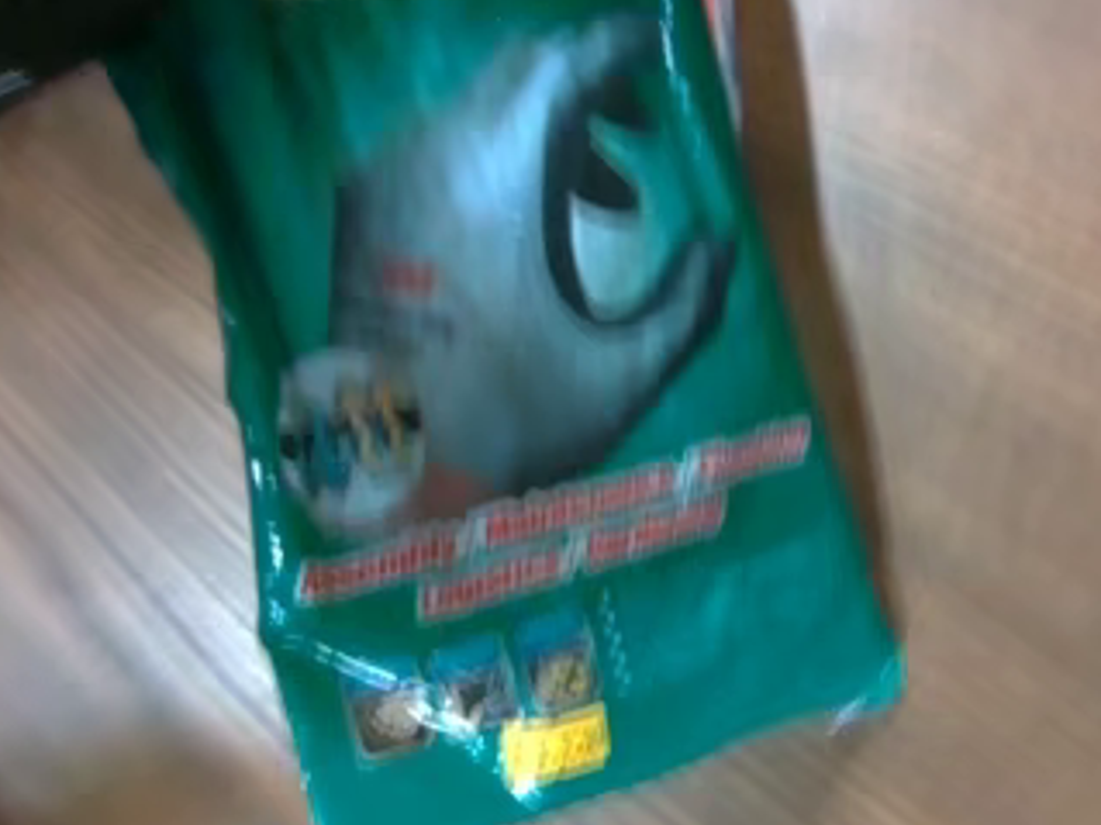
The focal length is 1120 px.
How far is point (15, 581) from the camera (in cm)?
39.7
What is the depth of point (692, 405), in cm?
24.9
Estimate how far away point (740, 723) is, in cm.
25.3
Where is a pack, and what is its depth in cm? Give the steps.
Location: (426, 84)
Opposite edges: (230, 394), (763, 252)
Span in pixels = sqrt((763 - 230)^2 + (394 - 252)^2) = 552 px
Physical span ≈ 11.9 cm
Depth = focal length * physical span / span in pixels = 1120 * 11.9 / 552 = 24.1 cm
